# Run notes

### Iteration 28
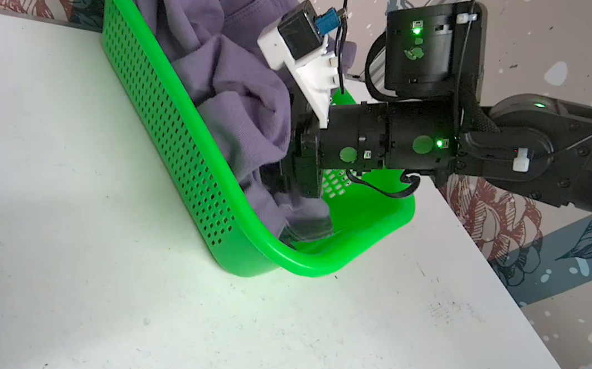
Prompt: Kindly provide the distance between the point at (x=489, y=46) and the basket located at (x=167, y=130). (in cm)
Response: ~66.1 cm

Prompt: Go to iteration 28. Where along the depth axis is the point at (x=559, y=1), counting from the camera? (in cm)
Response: ~70.9 cm

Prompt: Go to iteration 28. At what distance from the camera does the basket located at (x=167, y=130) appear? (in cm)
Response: ~33.1 cm


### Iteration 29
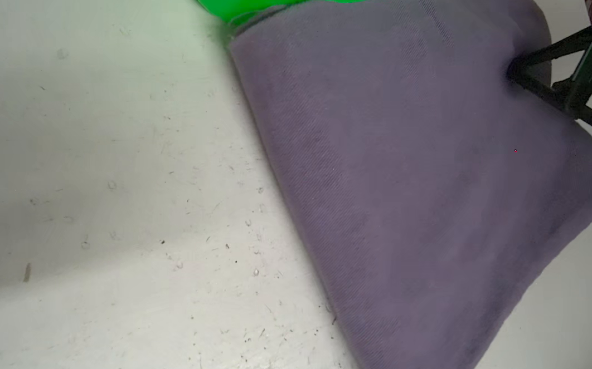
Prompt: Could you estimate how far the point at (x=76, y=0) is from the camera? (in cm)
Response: ~18.7 cm

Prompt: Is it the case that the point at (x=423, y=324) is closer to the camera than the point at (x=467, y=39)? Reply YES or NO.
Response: YES

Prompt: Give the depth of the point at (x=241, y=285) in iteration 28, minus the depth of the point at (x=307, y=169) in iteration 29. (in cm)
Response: 10.3 cm

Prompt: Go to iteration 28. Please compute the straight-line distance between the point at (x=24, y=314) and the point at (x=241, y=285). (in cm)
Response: ~18.2 cm

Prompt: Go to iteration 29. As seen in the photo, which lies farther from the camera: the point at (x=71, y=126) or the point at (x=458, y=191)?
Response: The point at (x=458, y=191)

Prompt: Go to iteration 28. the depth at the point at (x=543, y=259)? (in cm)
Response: ~74.3 cm

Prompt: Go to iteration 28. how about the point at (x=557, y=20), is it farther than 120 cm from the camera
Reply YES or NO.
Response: NO

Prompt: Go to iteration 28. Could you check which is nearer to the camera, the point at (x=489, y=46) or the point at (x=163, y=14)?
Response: The point at (x=163, y=14)

